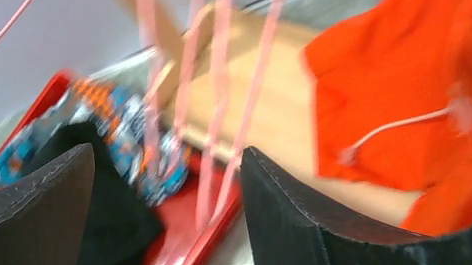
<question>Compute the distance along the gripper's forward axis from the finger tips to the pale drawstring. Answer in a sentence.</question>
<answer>Only counting the approach direction, the pale drawstring is forward of the fingertip plane by 5.5 in.</answer>
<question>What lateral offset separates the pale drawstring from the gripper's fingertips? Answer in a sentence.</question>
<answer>Compared with the fingertips, the pale drawstring sits off to the side by 10.0 in to the right.</answer>
